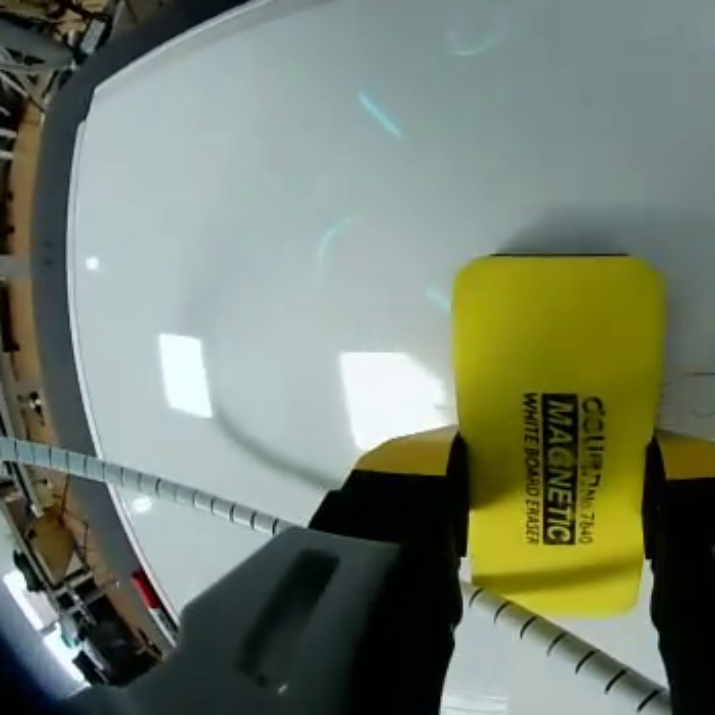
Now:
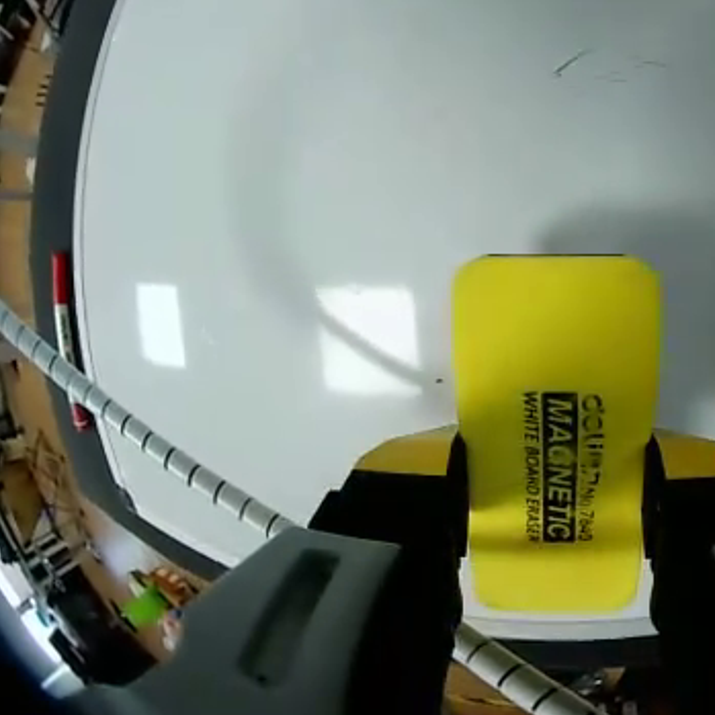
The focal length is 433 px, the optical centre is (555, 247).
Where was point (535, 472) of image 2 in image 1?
moved
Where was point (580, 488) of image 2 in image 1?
moved
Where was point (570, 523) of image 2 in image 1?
moved
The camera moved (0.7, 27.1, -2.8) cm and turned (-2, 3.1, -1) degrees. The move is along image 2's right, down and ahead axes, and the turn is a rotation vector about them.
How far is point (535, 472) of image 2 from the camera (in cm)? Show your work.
In image 1: it moved, so can't triangulate
Estimated depth ≈ 9.5 cm
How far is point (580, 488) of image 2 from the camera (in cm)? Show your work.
In image 1: it moved, so can't triangulate
Estimated depth ≈ 9.4 cm
